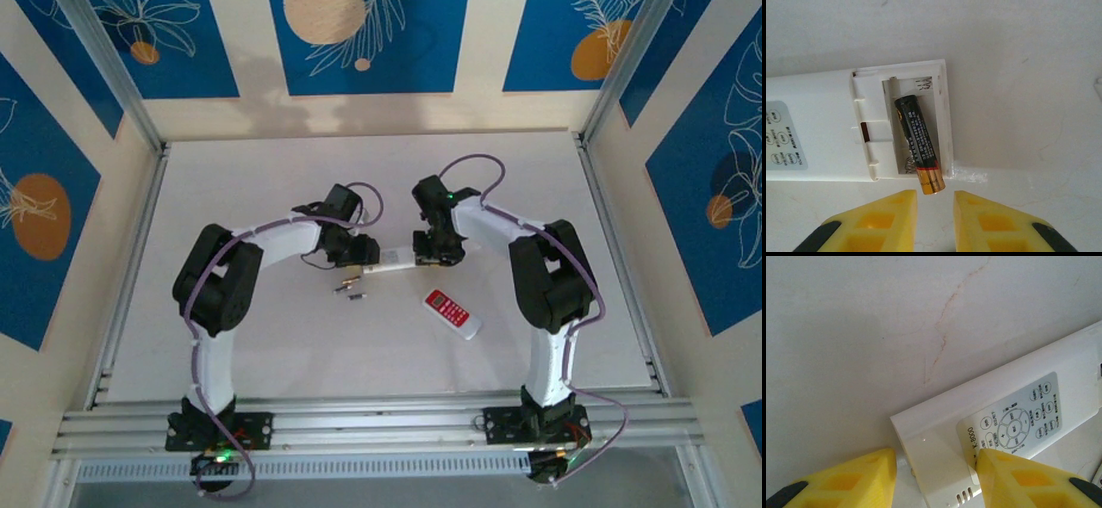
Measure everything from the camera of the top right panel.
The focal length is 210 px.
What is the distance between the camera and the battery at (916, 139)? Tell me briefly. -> Close to 9 cm.
